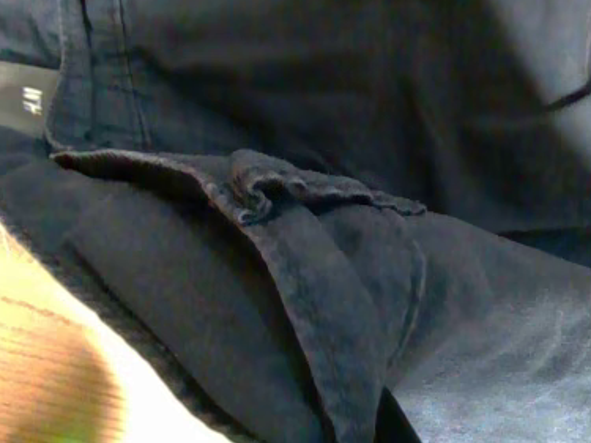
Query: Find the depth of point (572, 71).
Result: 23.3 cm
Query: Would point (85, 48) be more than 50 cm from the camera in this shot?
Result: no
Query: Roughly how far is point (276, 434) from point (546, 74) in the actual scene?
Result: 22.5 cm
